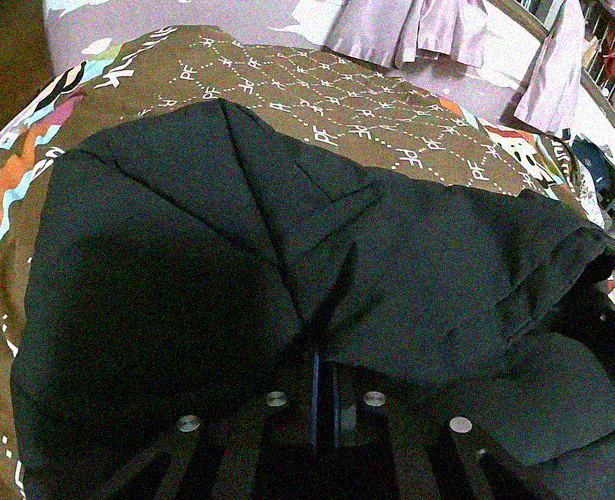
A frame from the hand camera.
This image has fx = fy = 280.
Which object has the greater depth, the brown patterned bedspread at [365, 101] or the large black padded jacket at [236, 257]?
The brown patterned bedspread
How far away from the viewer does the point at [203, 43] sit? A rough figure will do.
15 inches
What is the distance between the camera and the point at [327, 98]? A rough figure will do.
19 inches
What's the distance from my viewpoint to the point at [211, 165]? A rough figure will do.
5 inches
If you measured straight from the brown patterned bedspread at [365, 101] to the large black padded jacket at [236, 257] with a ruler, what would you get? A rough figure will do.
19 inches
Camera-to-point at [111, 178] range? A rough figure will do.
5 inches
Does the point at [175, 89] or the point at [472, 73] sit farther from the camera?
The point at [472, 73]
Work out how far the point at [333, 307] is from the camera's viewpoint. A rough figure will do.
4 inches
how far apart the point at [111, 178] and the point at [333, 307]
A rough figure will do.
5 inches
